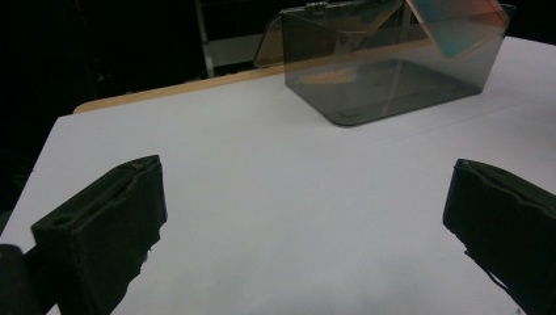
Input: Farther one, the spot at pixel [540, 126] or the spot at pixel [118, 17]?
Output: the spot at pixel [118, 17]
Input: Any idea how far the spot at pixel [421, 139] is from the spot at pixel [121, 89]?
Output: Just about 179.2 centimetres.
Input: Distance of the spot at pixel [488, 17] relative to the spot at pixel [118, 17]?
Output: approx 169.6 centimetres
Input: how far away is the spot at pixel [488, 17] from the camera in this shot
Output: The depth is 30.3 centimetres.
